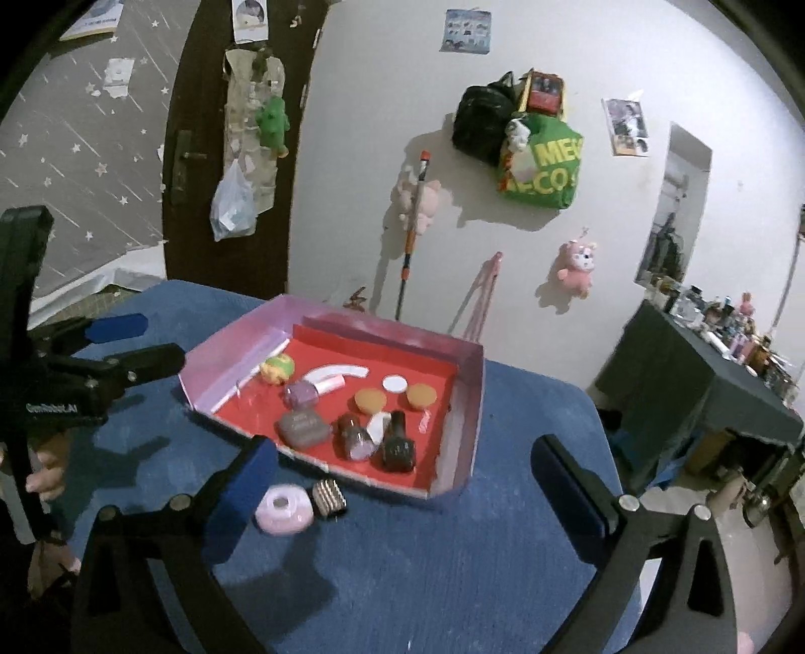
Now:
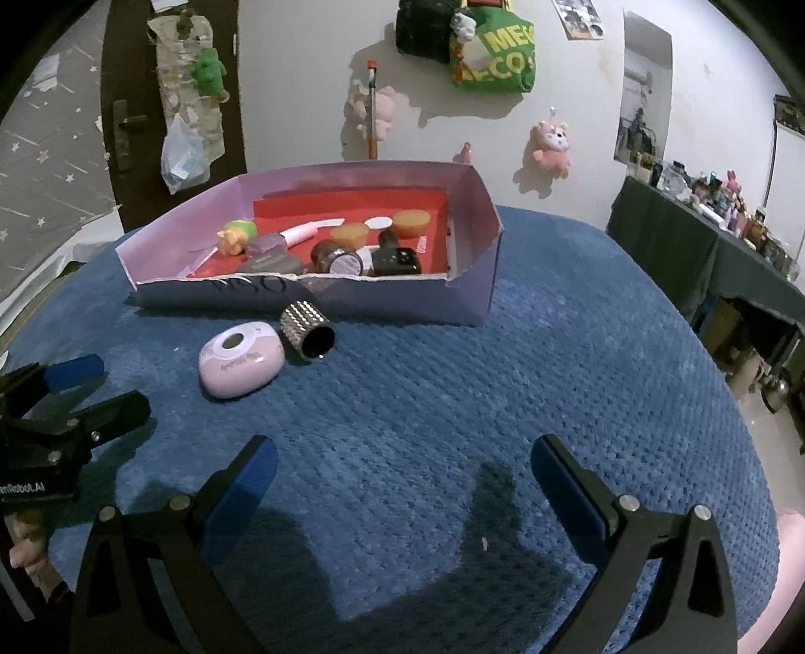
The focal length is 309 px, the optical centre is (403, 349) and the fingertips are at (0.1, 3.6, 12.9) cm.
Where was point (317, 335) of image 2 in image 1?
[337, 512]
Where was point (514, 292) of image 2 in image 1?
[482, 483]
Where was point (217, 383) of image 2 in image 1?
[267, 527]
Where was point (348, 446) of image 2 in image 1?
[346, 581]
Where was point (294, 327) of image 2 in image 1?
[323, 502]
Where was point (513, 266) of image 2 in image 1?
[491, 451]
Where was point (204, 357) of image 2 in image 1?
[259, 508]
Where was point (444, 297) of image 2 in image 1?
[425, 501]
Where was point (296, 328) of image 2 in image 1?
[324, 504]
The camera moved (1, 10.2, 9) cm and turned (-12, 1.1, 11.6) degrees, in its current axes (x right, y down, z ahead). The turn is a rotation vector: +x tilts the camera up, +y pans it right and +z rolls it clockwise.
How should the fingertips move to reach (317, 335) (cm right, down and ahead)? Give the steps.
Match in image 1: (337, 512)
Lens distortion: too large to triangulate
Estimated depth ≈ 17.9 cm
Right of the camera = (x - centre x) × depth / focal length = (317 - 403) × 17.9 / 309 = -5.0 cm
Down from the camera = (y - centre y) × depth / focal length = (335 - 349) × 17.9 / 309 = -0.8 cm
Offset = (right, down, depth) - fingertips = (-5.0, -0.8, 17.9) - (0.1, 3.6, 12.9) = (-5.1, -4.4, 5.0) cm
Would the fingertips close on that exact spot? no
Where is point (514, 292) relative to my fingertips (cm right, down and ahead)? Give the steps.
Match in image 1: (482, 483)
Lens distortion: too large to triangulate
Estimated depth ≈ 23.0 cm
Right of the camera ≈ 8.8 cm
Down from the camera ≈ -4.5 cm
Offset = (right, down, depth) - fingertips = (8.8, -4.5, 23.0) - (0.1, 3.6, 12.9) = (8.7, -8.1, 10.1) cm
Would the fingertips close on that exact spot? no
